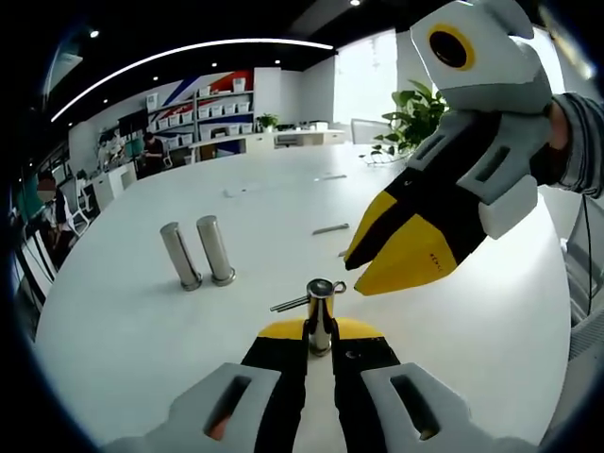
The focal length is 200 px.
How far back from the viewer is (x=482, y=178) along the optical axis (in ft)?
0.201

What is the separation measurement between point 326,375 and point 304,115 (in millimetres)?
5772

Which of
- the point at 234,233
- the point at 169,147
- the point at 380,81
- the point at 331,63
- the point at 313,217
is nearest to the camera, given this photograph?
the point at 234,233

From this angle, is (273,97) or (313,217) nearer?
(313,217)

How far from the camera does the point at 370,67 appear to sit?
2.554 meters

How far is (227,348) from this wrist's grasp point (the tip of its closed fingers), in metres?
0.073

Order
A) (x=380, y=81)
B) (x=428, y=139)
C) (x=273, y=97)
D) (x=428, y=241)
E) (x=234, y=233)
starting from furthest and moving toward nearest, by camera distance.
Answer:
(x=273, y=97) → (x=380, y=81) → (x=234, y=233) → (x=428, y=139) → (x=428, y=241)

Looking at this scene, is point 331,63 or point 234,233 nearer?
point 234,233

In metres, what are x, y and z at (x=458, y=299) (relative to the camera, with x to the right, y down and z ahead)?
(0.141, 0.068, 0.152)

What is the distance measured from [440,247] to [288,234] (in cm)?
20.2

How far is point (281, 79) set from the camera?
166.17 inches

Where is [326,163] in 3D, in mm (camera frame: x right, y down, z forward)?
(35, -218, 624)

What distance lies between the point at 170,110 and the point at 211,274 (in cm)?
556.9

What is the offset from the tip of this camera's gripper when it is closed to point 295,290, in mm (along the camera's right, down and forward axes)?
(-21, -5, 58)

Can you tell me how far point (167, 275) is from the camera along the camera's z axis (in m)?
0.177

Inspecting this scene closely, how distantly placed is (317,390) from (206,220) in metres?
0.152

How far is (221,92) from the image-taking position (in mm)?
3627

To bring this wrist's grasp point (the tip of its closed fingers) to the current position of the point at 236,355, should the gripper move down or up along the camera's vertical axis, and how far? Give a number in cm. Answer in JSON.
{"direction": "down", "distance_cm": 3.0}

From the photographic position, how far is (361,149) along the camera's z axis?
0.989 metres

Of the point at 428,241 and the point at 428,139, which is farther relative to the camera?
the point at 428,139

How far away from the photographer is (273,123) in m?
2.860

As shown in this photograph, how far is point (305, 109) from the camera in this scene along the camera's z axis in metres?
4.737

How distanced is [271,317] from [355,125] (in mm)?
1655

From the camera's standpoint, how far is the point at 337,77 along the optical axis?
3.362 metres

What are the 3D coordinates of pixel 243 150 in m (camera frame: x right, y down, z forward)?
(-1.093, -1.234, 2.763)

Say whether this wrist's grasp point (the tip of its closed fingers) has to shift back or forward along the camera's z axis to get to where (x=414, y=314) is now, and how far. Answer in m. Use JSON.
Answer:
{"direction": "forward", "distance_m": 0.029}

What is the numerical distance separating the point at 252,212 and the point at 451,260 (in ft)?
0.952
